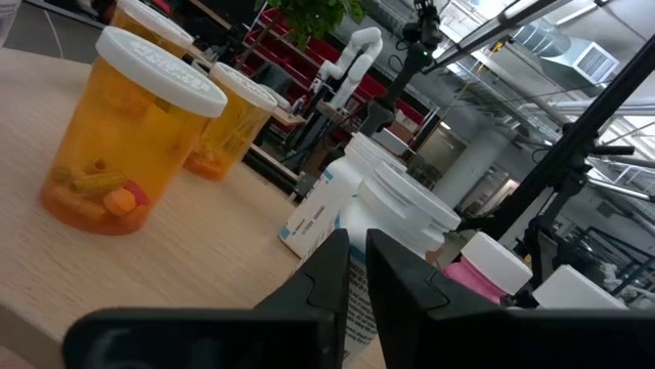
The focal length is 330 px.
The left-right offset of the cap at x=139, y=59 with respect to the end effector is seventy millimetres left.
In the end effector frame, the vertical misalignment between the approach axis and the pink bottle at x=489, y=271 is sixty-six millimetres down.
The remaining forward travel before the fingers are even with the pink bottle at x=489, y=271 is eighty-three millimetres.
To line the gripper up with the small orange bottle at x=150, y=103, it should move seventy millimetres left and forty-four millimetres up.
The forward offset of the small orange bottle at x=150, y=103 from the gripper's fingertips along the gripper's axis is sixteen millimetres.
